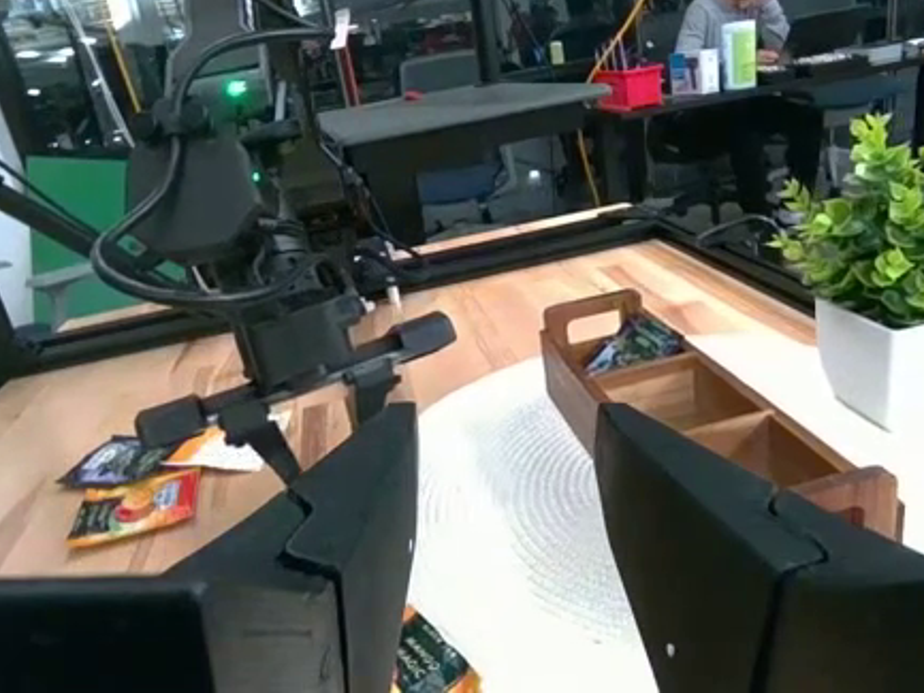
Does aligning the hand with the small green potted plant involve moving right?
yes
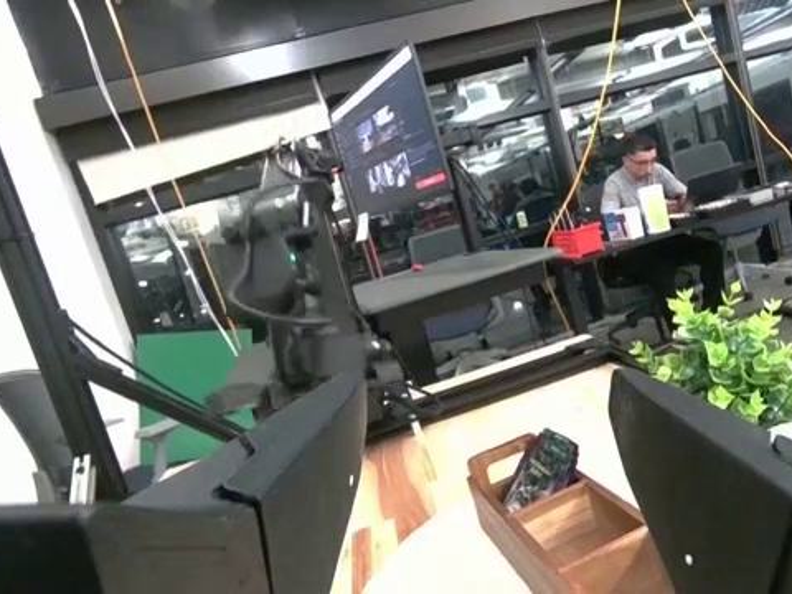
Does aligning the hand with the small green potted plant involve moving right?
yes
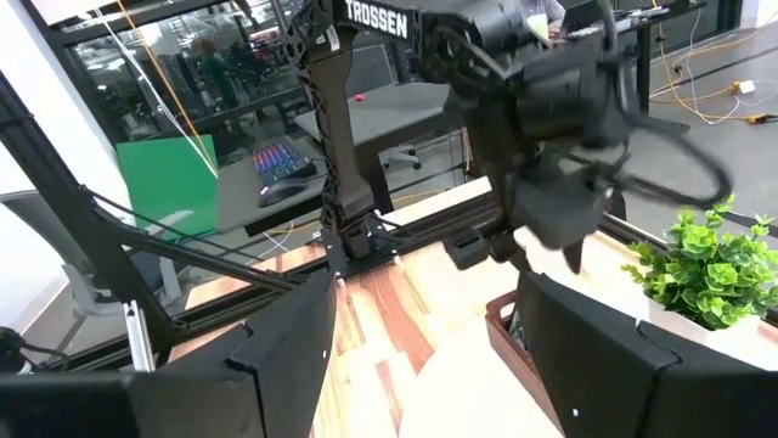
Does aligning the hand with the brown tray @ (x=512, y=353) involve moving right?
yes
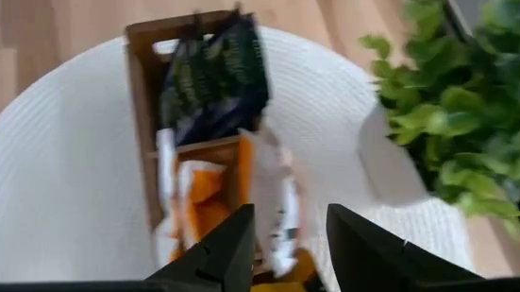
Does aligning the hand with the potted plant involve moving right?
yes
